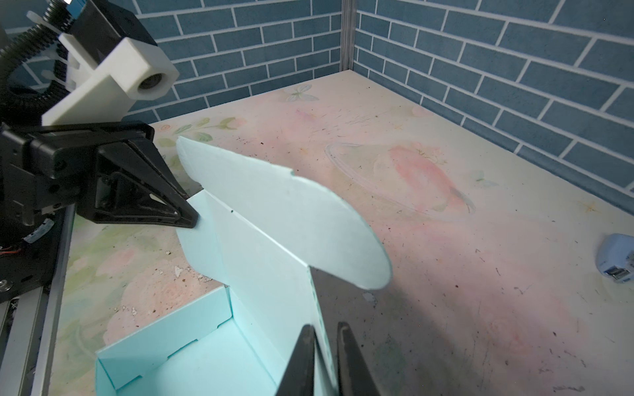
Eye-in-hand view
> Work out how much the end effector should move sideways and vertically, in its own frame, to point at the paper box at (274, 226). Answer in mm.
20 mm left and 36 mm up
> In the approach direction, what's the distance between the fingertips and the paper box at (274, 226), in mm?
about 24 mm
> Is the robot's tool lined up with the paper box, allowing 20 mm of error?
no
